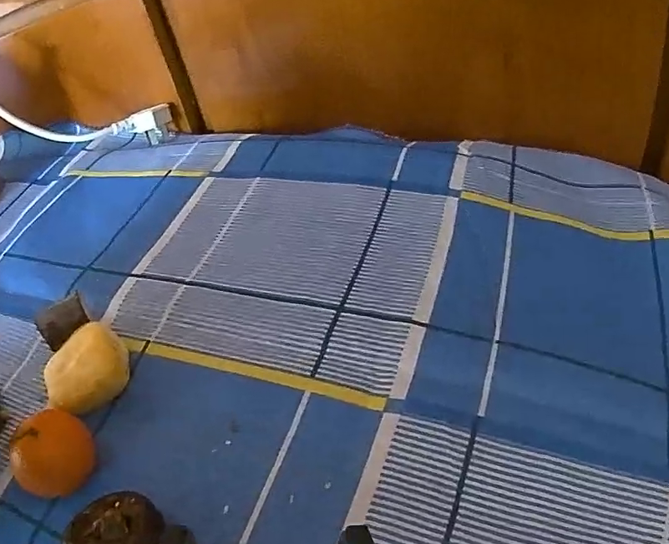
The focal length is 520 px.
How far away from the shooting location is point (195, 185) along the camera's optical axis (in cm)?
37.0

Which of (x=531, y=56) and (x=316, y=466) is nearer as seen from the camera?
(x=316, y=466)

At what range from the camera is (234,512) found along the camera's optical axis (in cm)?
18.9

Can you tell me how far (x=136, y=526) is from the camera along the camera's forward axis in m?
0.167

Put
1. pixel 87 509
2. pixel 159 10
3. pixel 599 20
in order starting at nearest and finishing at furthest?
pixel 87 509 → pixel 599 20 → pixel 159 10

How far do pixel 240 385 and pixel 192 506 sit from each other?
0.063 meters

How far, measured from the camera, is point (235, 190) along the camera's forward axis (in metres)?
0.356

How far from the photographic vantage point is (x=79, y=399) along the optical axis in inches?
8.64

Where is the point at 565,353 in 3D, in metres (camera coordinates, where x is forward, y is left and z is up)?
(0.229, -0.112, -0.034)

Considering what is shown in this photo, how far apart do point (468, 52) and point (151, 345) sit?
0.964 ft

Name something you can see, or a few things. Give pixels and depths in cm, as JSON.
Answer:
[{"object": "dark round fruit", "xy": [114, 537], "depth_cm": 16.3}]

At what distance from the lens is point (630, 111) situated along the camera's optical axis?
0.325 meters

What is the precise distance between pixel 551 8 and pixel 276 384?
307 mm

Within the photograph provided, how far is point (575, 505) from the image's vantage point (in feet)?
0.579

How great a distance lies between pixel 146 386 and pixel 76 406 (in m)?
0.038

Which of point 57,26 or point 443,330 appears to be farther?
point 57,26

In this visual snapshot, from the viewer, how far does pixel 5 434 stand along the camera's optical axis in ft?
0.742

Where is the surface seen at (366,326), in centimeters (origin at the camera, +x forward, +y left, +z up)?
(25.4, -1.6, -2.7)
